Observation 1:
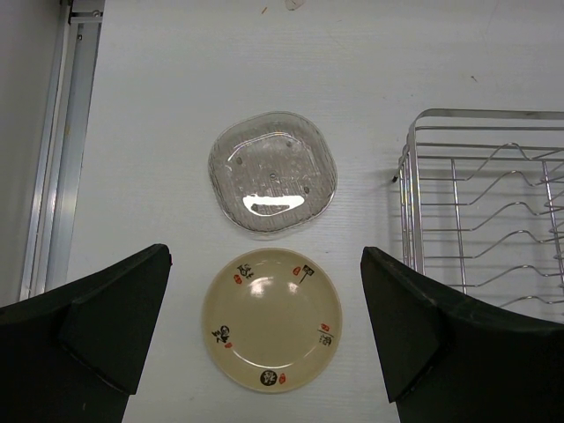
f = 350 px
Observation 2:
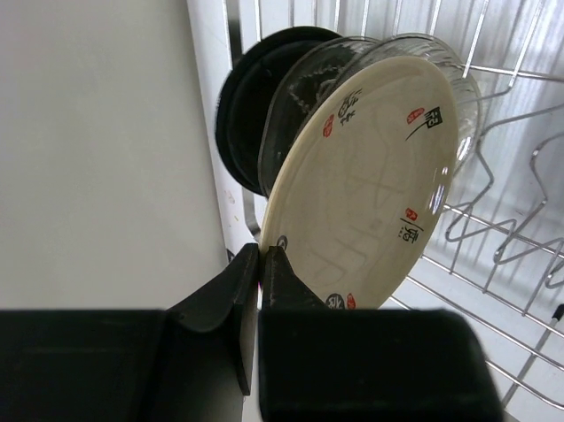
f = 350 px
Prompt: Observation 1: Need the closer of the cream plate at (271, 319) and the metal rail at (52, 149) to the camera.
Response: the cream plate

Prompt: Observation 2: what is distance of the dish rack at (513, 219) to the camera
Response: approximately 27.4 centimetres

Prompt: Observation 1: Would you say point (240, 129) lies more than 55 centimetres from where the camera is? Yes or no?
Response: no

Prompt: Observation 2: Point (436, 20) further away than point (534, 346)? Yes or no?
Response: no

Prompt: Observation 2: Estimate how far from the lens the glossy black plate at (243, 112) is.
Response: approximately 27.4 centimetres

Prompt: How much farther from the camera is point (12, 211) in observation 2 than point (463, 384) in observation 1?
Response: 40.7 centimetres

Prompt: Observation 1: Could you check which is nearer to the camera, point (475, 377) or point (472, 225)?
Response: point (475, 377)

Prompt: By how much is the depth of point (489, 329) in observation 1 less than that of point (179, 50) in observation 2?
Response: 48.6 centimetres

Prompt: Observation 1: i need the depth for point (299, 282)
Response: approximately 39.2 centimetres

